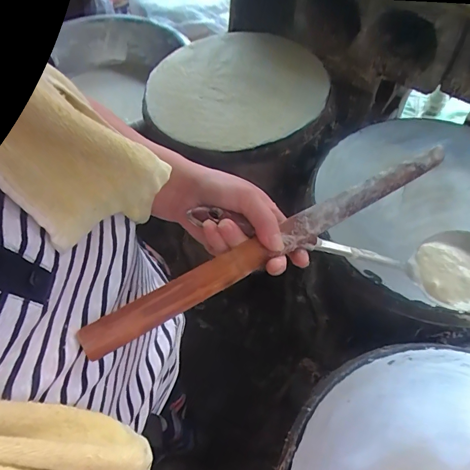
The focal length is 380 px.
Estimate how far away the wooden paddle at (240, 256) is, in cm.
35.0
